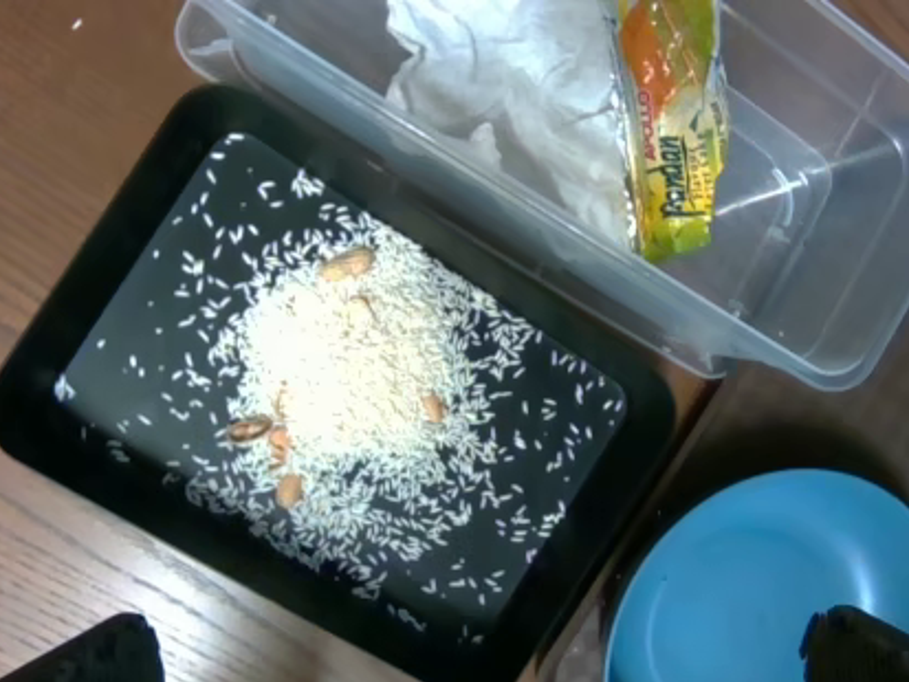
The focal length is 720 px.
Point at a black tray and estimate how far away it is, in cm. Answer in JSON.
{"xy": [64, 443], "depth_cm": 33.8}
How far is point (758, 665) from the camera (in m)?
0.410
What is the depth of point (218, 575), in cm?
35.7
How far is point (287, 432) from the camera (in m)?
0.353
